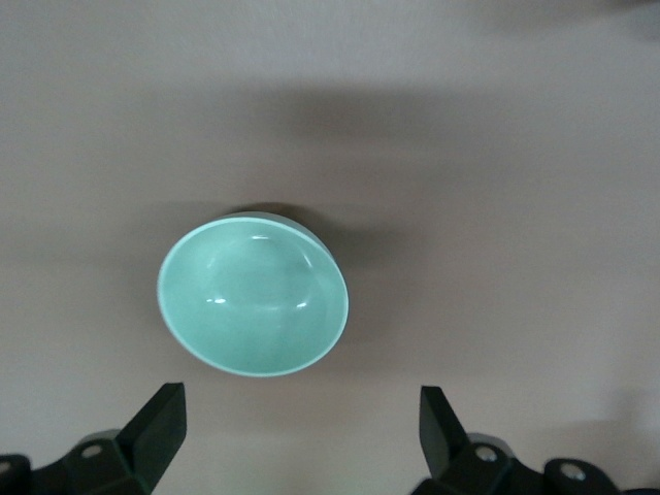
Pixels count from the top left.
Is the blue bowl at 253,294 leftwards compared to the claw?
yes
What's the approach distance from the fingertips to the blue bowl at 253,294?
approx. 6.9 inches
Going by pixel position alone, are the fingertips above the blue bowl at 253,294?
no
